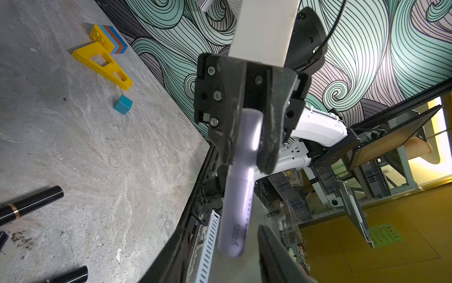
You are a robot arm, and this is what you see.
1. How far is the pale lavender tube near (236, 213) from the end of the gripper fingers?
roughly 0.014 metres
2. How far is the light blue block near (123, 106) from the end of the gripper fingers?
roughly 0.423 metres
